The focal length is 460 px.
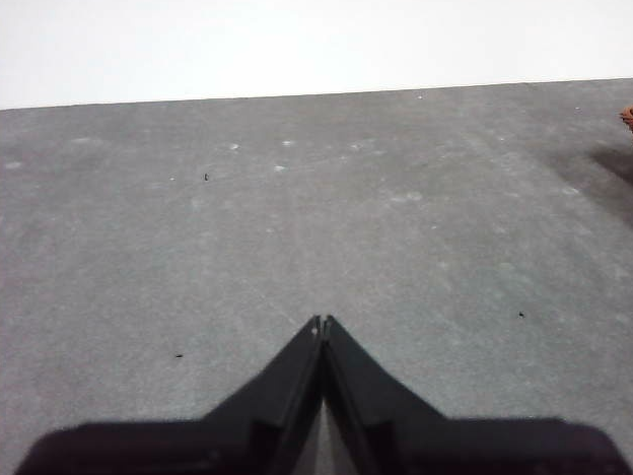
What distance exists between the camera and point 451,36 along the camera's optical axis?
713mm

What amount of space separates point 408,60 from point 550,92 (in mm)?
227

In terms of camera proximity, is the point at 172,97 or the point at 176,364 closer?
the point at 176,364

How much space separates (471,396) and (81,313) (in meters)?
0.249

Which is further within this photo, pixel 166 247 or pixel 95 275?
pixel 166 247

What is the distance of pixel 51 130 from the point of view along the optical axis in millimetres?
602

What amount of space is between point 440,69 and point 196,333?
0.620 meters

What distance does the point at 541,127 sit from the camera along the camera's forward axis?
593mm

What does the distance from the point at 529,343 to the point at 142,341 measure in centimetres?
23.7

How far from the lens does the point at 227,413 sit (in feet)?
0.263

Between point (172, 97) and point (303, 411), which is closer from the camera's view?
point (303, 411)

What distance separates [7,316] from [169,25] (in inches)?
19.60

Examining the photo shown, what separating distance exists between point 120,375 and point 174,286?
79 mm

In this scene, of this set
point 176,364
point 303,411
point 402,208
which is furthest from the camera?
point 402,208

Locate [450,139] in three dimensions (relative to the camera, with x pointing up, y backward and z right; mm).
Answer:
(120, -562, 164)

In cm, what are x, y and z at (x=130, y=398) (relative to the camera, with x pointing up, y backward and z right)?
(-8.7, -25.1, -10.0)

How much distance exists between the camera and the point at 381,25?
0.693m

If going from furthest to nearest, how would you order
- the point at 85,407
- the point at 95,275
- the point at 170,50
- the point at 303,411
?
the point at 170,50 > the point at 95,275 > the point at 85,407 > the point at 303,411

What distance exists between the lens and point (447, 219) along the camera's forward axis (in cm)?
40.3

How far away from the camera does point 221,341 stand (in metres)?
0.286

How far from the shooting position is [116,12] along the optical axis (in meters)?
0.642

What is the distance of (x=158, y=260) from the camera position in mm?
359

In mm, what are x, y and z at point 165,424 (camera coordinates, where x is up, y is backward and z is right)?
(-23, -57, -19)
